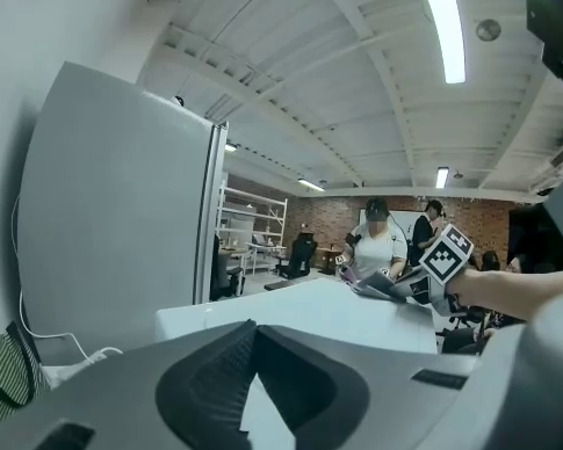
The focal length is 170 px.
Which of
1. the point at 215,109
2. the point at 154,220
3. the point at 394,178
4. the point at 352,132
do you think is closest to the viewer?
the point at 154,220

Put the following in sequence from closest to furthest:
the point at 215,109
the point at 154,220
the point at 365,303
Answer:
the point at 365,303, the point at 154,220, the point at 215,109

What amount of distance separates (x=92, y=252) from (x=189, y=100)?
294.1cm

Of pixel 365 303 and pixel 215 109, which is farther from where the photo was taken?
pixel 215 109

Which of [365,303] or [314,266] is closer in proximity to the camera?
[365,303]

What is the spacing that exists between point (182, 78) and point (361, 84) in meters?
2.258

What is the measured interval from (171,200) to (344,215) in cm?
541.3

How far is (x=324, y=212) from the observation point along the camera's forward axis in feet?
18.327

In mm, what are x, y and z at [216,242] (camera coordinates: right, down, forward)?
(-574, 159, 1475)

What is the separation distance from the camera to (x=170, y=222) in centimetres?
46.5

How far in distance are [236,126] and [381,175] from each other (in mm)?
4276

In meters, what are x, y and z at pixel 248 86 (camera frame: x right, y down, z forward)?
(-0.377, -1.878, 1.994)

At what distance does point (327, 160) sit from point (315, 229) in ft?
7.547

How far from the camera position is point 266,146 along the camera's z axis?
12.825 feet

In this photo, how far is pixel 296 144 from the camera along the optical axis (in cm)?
367.6

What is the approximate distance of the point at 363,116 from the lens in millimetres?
2432

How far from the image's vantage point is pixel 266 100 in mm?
2271

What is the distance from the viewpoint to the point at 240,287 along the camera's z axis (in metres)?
2.704

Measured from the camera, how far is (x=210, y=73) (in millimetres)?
1607

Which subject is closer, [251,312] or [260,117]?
[251,312]

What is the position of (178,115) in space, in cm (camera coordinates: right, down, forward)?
(-31.4, -35.5, 44.5)

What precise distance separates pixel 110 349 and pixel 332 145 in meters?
4.217

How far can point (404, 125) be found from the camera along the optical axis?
224.3 cm
